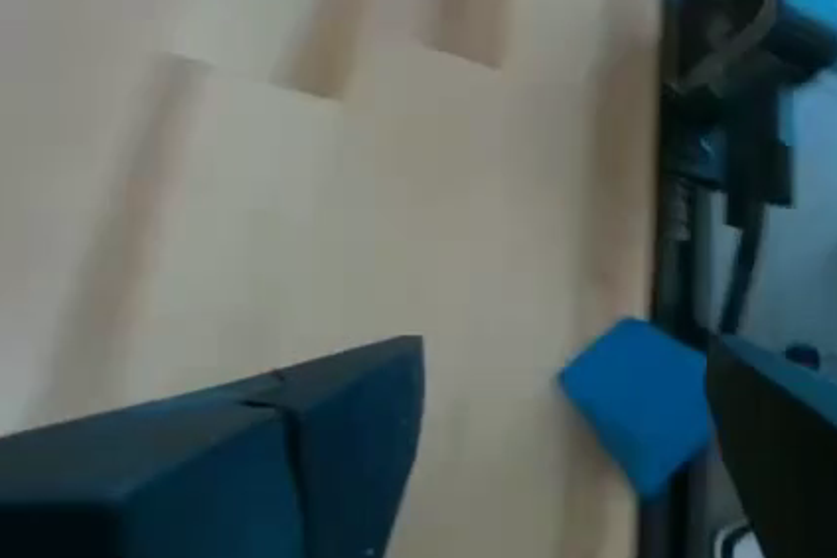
What lateral correction lines the TCP up with the blue block at (638, 401)?
[a] left by 1.0 in
[b] right by 1.0 in
[b]
Checking: how far is the blue block at (638, 401) from my camera right now?
[a] 10.5 in
[b] 16.4 in
[c] 6.7 in
[c]
